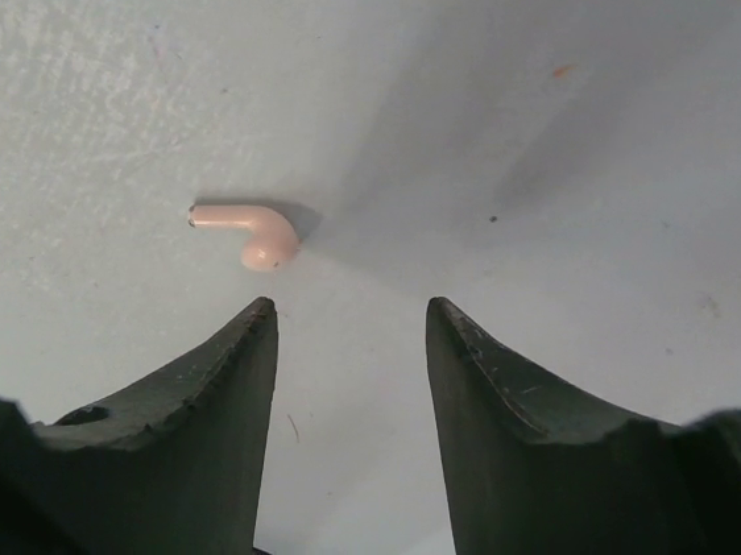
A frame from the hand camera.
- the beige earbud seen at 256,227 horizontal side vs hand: Left.
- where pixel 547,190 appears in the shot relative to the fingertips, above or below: Above.
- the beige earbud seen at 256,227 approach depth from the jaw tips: 25 millimetres.
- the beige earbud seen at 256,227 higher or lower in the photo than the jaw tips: Higher.
